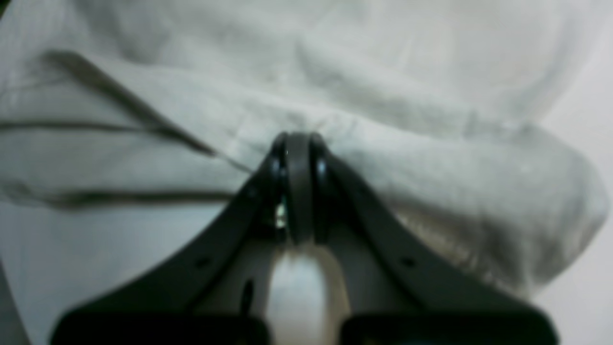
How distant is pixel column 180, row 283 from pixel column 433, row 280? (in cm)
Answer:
5.0 centimetres.
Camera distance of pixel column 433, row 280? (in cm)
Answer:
5.3 centimetres.
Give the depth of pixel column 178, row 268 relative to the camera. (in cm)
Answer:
5.6 centimetres.
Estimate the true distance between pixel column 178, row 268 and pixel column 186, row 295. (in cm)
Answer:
0.9 centimetres.
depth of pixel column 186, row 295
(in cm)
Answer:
4.9 centimetres.
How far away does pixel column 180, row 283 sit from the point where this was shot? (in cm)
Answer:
5.1 centimetres.
